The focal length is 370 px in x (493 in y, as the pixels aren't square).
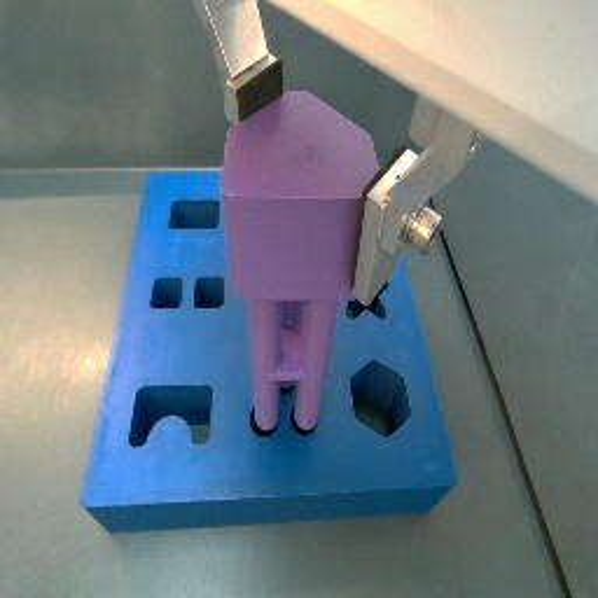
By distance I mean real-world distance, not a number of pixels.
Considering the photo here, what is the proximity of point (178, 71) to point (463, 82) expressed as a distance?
365mm

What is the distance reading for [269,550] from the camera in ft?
0.807

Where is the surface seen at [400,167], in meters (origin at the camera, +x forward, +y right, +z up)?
(0.110, 0.033, 0.030)

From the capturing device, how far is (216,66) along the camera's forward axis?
0.370 meters

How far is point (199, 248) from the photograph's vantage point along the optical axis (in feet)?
0.993

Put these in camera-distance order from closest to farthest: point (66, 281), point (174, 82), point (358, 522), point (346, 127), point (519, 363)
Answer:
point (346, 127)
point (358, 522)
point (519, 363)
point (66, 281)
point (174, 82)

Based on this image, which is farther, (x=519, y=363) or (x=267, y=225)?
(x=519, y=363)

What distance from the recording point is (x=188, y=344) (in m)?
0.259

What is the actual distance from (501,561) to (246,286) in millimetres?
243

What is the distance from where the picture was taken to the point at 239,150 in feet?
0.412

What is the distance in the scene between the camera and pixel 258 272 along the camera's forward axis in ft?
0.438

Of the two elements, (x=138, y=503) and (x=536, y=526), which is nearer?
(x=138, y=503)

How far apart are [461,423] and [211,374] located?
0.203 m

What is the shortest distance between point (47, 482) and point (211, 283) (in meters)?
0.157

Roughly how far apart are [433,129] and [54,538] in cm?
28.8

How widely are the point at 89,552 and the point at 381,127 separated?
40.6cm

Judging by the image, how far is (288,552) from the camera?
0.246m

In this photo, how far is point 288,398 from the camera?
246 mm

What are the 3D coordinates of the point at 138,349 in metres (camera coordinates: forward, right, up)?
(0.255, -0.108, -0.027)

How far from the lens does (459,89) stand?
67 mm

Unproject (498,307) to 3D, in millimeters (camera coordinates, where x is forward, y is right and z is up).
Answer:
(325, 185, -6)

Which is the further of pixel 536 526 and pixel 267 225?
pixel 536 526

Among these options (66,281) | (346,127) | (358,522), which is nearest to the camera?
(346,127)
